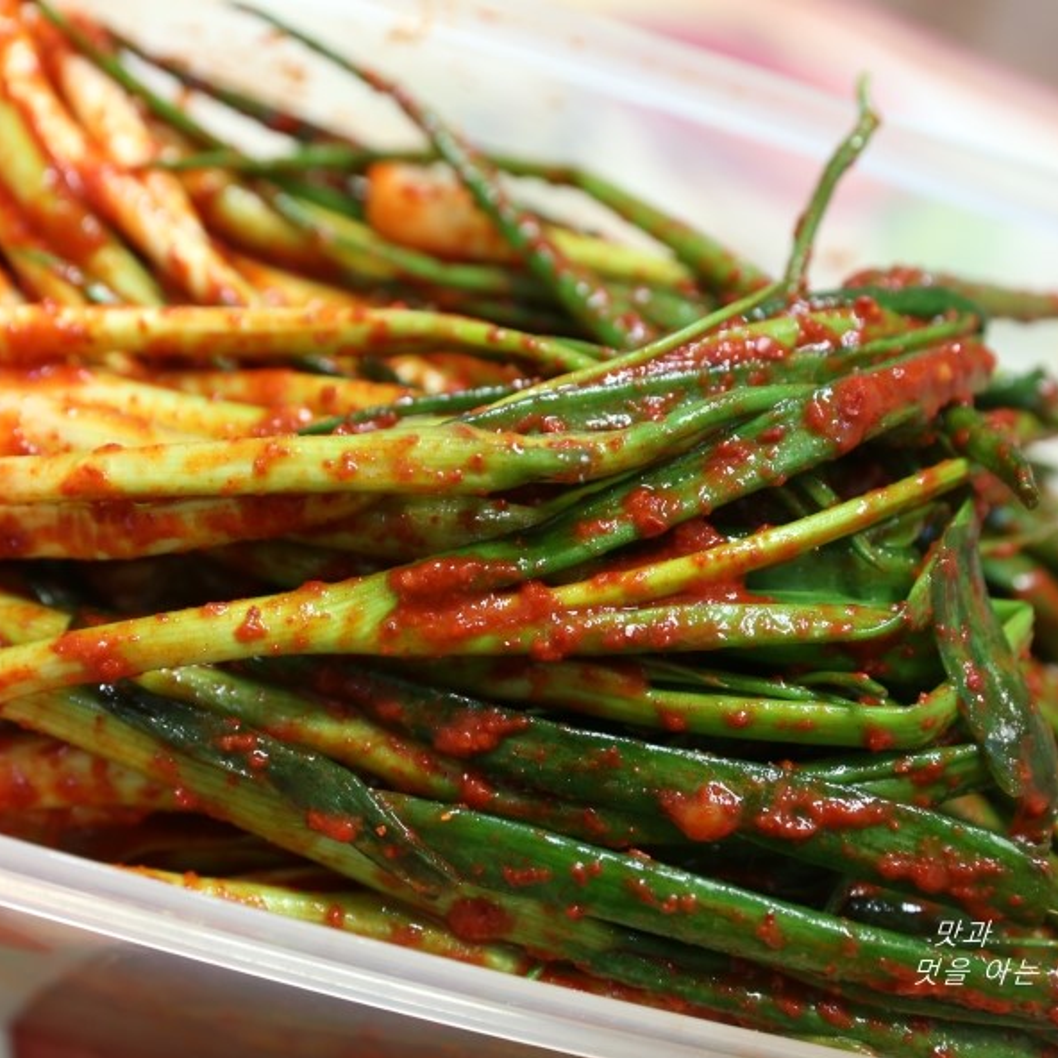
Question: Looking at the seasoned green stem at (994, 683), how wide is it? Use millimetres. Format: JSON
Answer: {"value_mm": 8}

